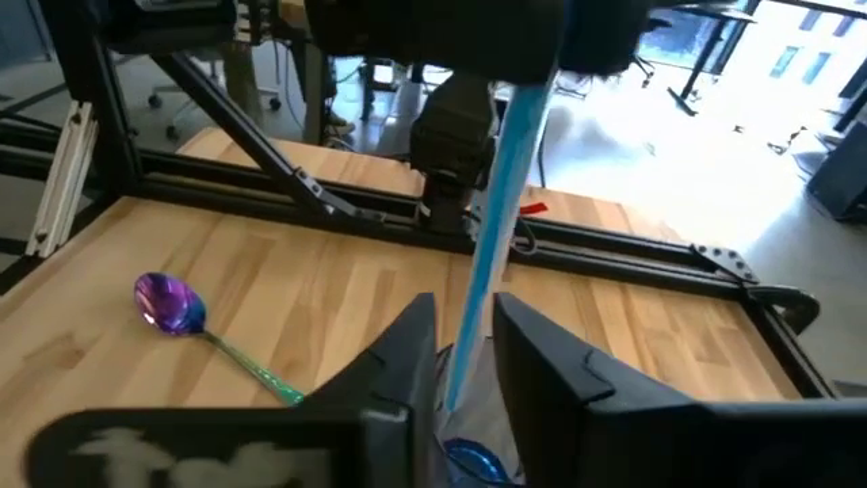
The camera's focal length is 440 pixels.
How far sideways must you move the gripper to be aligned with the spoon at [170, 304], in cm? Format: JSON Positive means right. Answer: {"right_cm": -22.6}
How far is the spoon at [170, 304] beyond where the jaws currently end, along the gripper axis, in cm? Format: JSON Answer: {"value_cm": 22.2}
